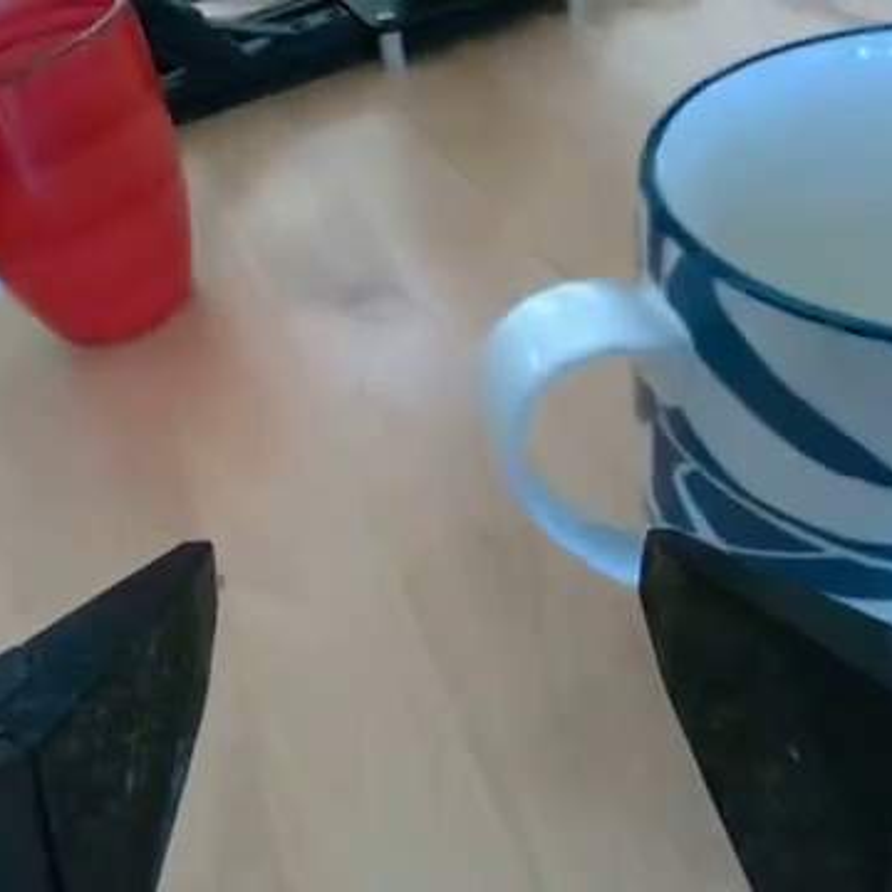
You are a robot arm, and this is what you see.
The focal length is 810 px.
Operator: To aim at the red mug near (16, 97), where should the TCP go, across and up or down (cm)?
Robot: left by 10.7 centimetres / up by 6.8 centimetres
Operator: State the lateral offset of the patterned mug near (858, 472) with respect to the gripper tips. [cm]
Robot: right by 5.7 centimetres
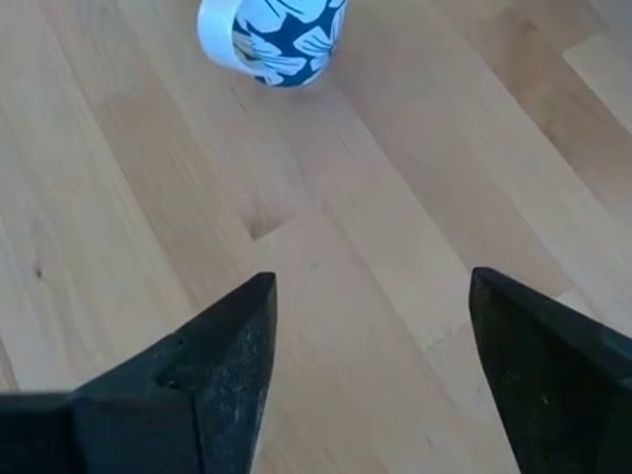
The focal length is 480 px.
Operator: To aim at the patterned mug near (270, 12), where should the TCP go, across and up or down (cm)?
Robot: left by 3.9 centimetres / up by 6.5 centimetres
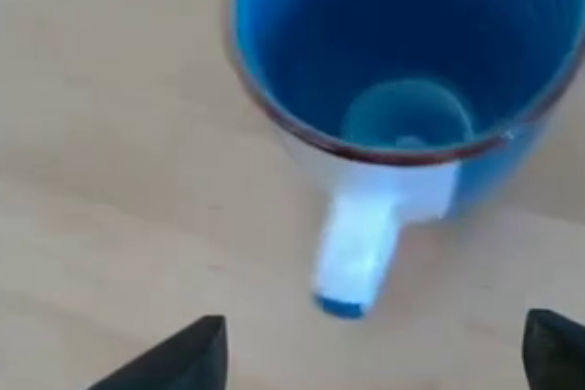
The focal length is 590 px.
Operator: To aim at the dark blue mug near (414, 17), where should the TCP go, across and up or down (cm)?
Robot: right by 1.9 centimetres / up by 5.7 centimetres
